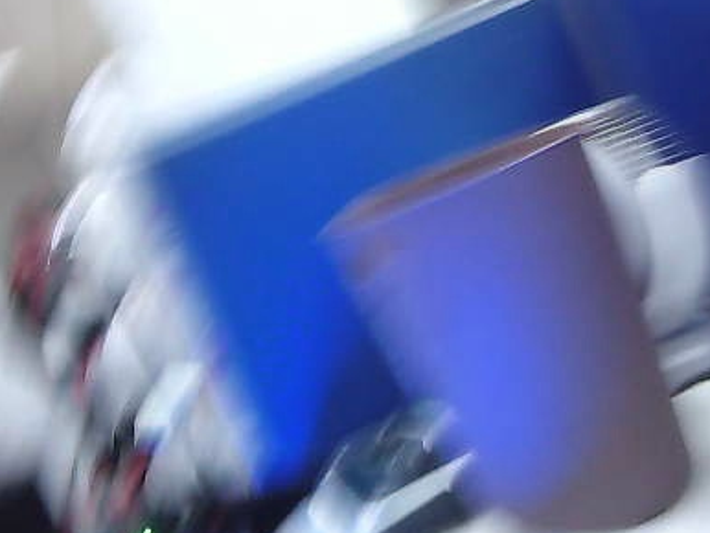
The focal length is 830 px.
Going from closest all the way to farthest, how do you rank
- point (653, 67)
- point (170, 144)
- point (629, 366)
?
point (629, 366) → point (170, 144) → point (653, 67)

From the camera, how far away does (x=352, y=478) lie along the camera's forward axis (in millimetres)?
817

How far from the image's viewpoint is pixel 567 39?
1012 mm

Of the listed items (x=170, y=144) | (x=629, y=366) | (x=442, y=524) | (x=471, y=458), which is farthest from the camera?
(x=170, y=144)

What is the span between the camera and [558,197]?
0.505 metres

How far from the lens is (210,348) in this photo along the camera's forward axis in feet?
2.805

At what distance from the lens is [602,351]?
52.5 cm

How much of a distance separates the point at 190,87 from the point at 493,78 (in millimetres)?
1285

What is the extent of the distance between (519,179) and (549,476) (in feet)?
0.647

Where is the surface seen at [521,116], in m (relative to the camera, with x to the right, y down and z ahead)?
(0.193, -0.174, 0.988)

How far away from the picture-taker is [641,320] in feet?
1.765

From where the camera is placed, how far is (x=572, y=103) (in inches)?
39.87

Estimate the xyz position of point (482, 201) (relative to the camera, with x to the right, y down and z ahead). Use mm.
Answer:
(75, -38, 496)

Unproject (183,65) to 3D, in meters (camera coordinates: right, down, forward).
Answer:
(-0.430, -0.503, 2.097)

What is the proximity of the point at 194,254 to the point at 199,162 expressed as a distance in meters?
0.094

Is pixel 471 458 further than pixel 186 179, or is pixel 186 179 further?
pixel 186 179

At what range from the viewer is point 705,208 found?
0.779 meters

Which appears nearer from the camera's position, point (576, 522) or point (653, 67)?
point (576, 522)

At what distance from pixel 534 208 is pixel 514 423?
14.1cm

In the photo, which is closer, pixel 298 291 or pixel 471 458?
pixel 471 458

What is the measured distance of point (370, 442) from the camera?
90.4 cm

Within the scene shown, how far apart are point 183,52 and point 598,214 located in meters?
1.750

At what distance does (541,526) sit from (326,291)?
39.9 cm
